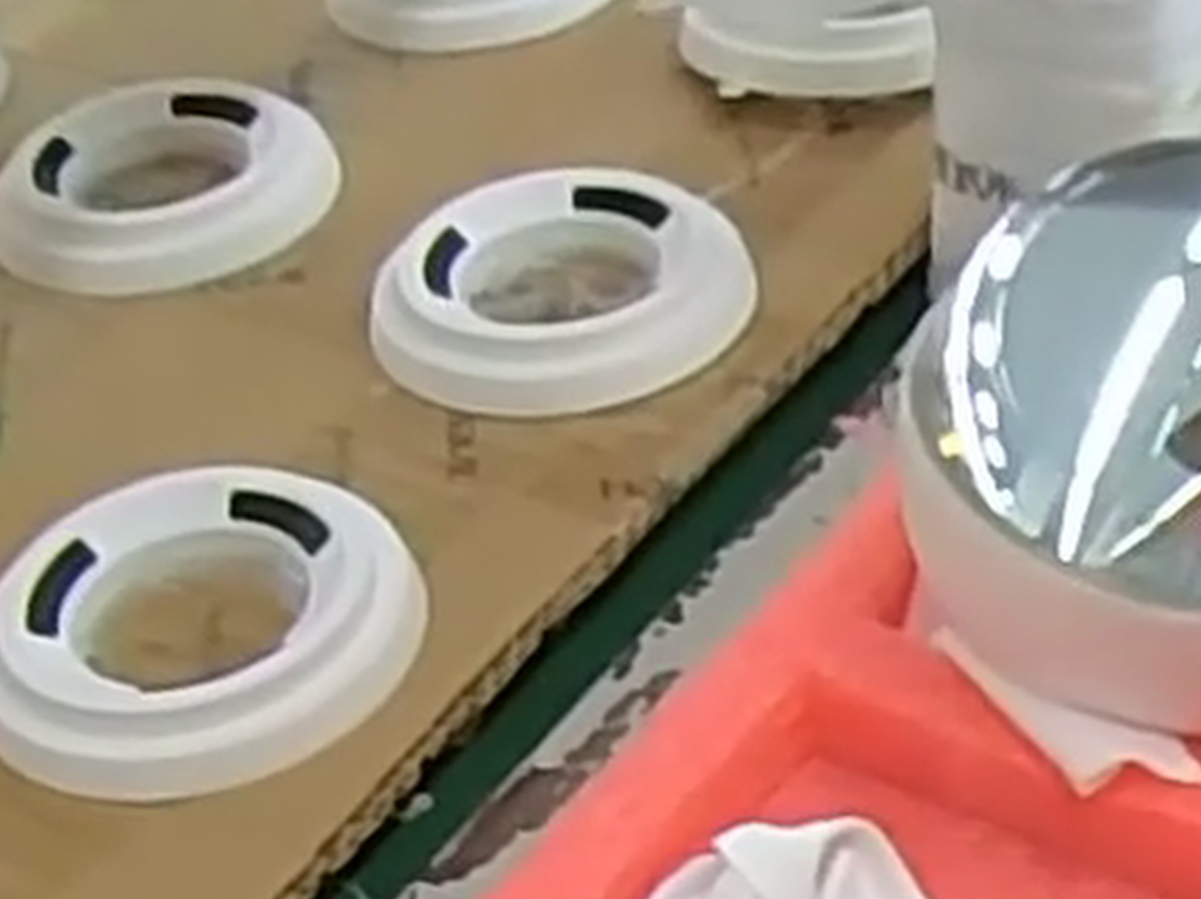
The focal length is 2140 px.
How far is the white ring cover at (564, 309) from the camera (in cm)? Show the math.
Edge pixels: (369, 310), (759, 281)
Physical span ~ 7.4 cm
Span in pixels = sqrt((759 - 369)**2 + (310 - 281)**2) = 391 px
Distance from the camera = focal length * physical span / span in pixels = 2140 * 7.4 / 391 = 40.5 cm
